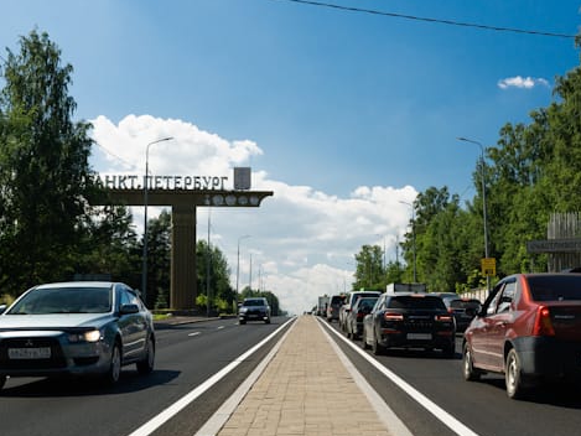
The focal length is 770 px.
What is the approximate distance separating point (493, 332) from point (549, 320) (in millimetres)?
1830

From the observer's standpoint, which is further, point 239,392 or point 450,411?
point 239,392

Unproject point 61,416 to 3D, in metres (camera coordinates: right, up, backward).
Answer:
(-2.50, -2.18, -8.37)

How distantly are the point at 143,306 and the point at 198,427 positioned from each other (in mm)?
6702

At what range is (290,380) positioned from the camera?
1171 cm

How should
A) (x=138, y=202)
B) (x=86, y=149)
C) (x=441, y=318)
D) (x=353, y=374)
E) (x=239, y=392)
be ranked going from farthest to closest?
1. (x=138, y=202)
2. (x=86, y=149)
3. (x=441, y=318)
4. (x=353, y=374)
5. (x=239, y=392)

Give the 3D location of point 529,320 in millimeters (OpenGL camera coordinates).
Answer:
(2945, -1259, -9275)

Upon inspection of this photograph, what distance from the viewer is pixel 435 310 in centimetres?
1791

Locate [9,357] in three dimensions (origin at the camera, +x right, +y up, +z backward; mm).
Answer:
(-3775, -1881, -10382)

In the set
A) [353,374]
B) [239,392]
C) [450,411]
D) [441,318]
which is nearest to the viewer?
[450,411]

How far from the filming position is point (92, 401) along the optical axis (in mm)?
9659

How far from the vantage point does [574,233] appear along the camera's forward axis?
123 feet

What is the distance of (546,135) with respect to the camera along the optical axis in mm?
69959

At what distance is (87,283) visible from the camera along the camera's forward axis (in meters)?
12.7

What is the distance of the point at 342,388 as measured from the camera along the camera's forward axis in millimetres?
10691

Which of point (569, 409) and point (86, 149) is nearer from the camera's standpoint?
point (569, 409)

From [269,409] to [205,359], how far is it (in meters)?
8.72

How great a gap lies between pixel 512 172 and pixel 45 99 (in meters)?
49.0

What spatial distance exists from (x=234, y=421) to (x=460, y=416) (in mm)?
2462

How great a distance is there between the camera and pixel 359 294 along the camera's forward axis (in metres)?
27.6

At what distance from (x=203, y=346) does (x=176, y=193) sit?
1761 inches

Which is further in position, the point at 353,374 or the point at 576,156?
the point at 576,156

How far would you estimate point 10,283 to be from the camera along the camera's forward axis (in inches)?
1787
